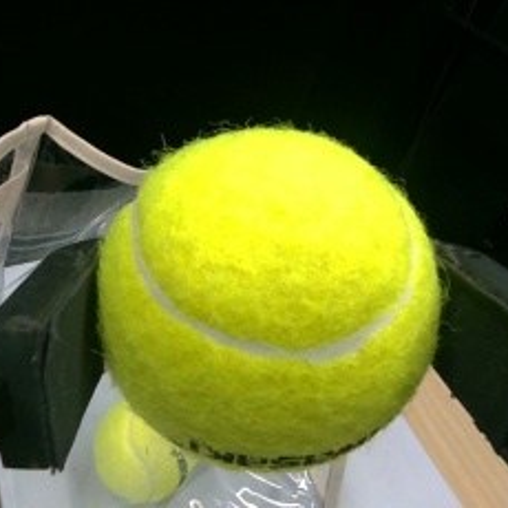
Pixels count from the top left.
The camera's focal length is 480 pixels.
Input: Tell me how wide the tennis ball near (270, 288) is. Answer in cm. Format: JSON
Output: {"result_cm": 5.0}
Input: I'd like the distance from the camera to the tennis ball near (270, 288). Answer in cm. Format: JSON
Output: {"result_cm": 5.6}
